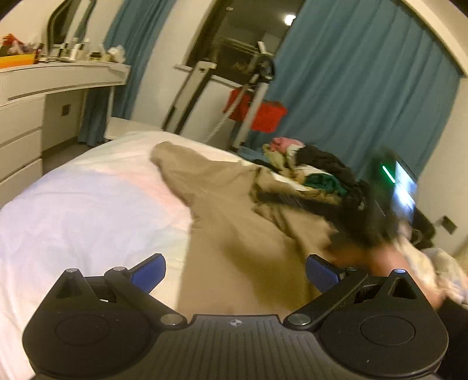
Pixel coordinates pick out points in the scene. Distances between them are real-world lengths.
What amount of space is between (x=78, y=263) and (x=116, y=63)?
1.533 meters

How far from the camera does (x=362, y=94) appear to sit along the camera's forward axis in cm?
134.4

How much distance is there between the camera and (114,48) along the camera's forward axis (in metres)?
1.119

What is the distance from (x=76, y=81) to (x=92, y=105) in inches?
26.49

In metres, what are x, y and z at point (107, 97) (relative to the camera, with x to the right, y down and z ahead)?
(-1.031, -0.865, 1.364)

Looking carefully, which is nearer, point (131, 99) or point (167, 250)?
point (167, 250)

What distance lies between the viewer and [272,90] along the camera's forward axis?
1422 mm

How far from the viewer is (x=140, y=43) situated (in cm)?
125.9

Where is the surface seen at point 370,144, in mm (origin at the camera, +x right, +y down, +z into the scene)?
(1115, -504, 1522)

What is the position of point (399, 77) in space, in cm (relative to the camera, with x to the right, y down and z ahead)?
(134.7, -106.1, 118.7)

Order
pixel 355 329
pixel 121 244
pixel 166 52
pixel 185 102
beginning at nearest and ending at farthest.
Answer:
1. pixel 355 329
2. pixel 121 244
3. pixel 185 102
4. pixel 166 52

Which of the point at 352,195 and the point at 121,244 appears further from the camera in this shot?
the point at 352,195

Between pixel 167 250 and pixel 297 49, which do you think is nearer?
pixel 167 250

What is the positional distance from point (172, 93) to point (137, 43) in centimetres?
56.3

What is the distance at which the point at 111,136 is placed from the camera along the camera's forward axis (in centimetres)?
101.1

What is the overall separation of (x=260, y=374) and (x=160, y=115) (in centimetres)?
188.6

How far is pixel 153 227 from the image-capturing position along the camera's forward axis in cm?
30.9

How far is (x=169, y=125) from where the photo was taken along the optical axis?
50.21 inches

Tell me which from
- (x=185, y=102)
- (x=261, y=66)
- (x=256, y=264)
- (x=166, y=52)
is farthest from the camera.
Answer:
(x=166, y=52)

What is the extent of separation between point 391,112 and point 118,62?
2191 mm

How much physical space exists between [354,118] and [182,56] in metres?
1.444

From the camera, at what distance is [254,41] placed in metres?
1.413

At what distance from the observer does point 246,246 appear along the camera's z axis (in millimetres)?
359
